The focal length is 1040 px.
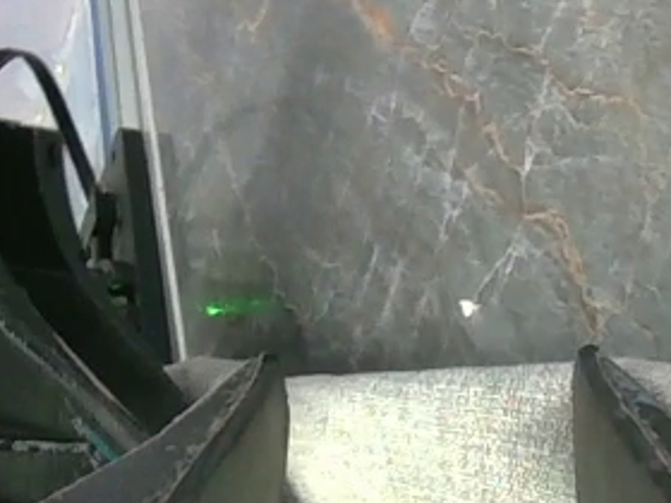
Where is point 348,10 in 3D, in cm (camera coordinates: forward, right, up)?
(27.9, 0.4, 6.4)

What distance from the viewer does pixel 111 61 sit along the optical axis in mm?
552

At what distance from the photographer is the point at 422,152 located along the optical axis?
23.1 cm

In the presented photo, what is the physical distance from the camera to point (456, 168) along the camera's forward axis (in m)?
0.217

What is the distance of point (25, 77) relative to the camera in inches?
27.95

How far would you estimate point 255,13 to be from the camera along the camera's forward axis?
349 millimetres

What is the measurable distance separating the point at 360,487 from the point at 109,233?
0.287 meters

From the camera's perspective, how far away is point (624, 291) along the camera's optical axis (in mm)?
164

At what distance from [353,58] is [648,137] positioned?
122 millimetres

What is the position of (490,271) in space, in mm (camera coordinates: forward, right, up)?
(201, 31, -4)

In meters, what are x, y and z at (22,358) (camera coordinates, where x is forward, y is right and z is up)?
(0.246, -0.071, -0.025)

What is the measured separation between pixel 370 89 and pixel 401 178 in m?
0.033

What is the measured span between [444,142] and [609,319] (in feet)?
0.228

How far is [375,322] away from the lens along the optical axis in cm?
24.4

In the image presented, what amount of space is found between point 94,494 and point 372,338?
15.1 centimetres

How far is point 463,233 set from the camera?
0.211m

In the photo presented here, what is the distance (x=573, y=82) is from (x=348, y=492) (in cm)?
9.1

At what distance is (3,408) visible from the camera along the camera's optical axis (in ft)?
0.805
